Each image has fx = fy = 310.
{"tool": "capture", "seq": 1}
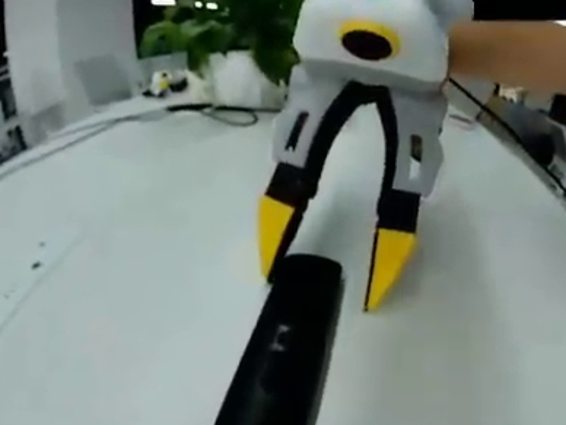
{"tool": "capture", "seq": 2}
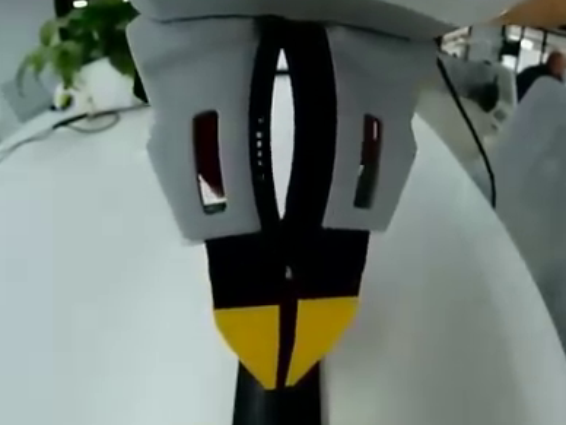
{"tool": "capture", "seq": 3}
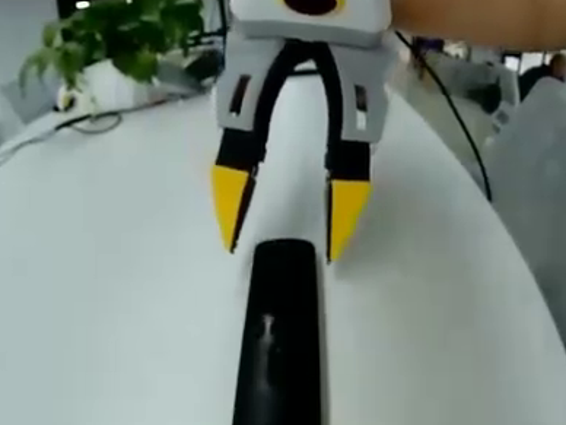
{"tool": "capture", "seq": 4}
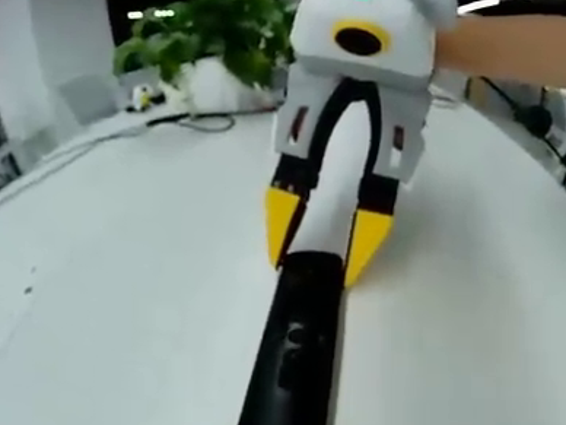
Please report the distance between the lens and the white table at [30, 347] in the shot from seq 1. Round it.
6 inches
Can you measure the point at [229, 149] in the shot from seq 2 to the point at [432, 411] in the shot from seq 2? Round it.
6 inches
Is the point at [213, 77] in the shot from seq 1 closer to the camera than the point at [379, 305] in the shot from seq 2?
no
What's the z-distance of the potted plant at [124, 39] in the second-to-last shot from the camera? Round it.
18 inches
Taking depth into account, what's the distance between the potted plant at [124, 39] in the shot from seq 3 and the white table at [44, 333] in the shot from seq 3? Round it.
21 inches
